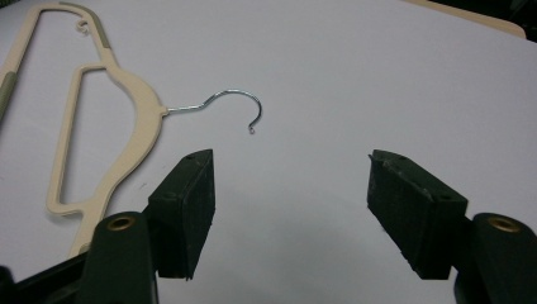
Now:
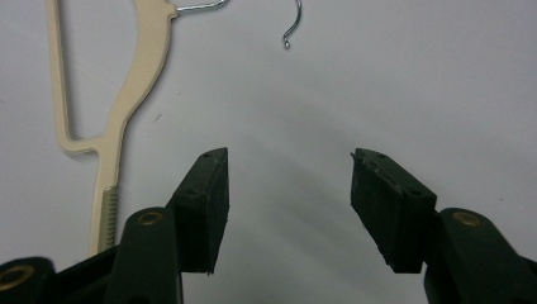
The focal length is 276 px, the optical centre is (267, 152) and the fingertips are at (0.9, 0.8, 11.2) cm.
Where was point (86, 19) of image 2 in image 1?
[95, 118]
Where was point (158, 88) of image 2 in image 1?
[146, 163]
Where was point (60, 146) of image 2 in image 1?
[48, 210]
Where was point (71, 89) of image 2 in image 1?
[70, 165]
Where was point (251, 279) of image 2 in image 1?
out of view
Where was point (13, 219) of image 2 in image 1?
out of view
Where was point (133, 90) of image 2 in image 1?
[125, 163]
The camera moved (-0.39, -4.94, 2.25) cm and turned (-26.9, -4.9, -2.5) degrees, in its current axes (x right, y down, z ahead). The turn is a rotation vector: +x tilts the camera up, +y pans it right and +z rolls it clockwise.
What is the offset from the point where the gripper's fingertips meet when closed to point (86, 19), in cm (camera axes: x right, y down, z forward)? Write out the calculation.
Match in image 1: (95, 118)
Lens distortion: small
Without the rotation = (95, 118) rotated by (26.9, 4.9, 2.5) degrees = (102, -36)
Disparity in y = -36 - 19 = -55 px
Pixels from centre = -36 - 152 = -188 px
Depth = (focal length * move down - pixels from centre * move ahead) / disparity = (276 * (-4.94) - (-188) * 2.25) / (-55) = (-1363.44 - (-423)) / (-55) = -940.44 / (-55) = 17.1 cm
Right of the camera: about -11.4 cm
Down from the camera: about -8.3 cm
Offset = (right, down, depth) - fingertips = (-11.4, -8.3, 17.1) - (0.9, 0.8, 11.2) = (-12.3, -9.1, 5.9) cm
Between the fingers? no
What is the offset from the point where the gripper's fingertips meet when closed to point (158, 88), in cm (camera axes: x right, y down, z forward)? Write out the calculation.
Match in image 1: (146, 163)
Lens distortion: small
Without the rotation = (146, 163) rotated by (26.9, 4.9, 2.5) degrees = (165, 22)
Disparity in y = 22 - 88 = -66 px
Pixels from centre = 22 - 152 = -130 px
Depth = (focal length * move down - pixels from centre * move ahead) / disparity = (276 * (-4.94) - (-130) * 2.25) / (-66) = (-1363.44 - (-292.5)) / (-66) = -1070.94 / (-66) = 16.2 cm
Right of the camera = (x - centre x) * depth / focal length = (158 - 267) * 16.2 / 276 = -6.4 cm
Down from the camera = (y - centre y) * depth / focal length = (88 - 152) * 16.2 / 276 = -3.8 cm
Offset = (right, down, depth) - fingertips = (-6.4, -3.8, 16.2) - (0.9, 0.8, 11.2) = (-7.3, -4.6, 5.0) cm
Between the fingers? no
